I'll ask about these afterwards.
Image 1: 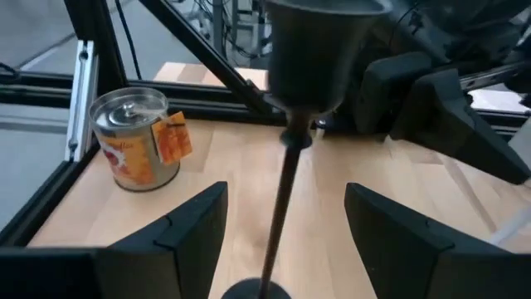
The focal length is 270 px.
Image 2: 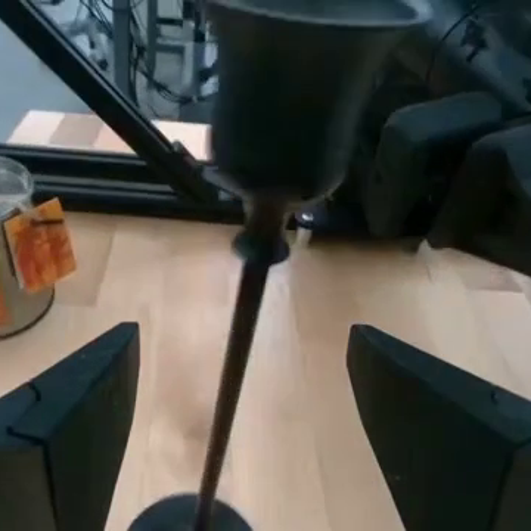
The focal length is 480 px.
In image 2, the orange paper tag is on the left.
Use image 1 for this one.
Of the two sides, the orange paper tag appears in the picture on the left.
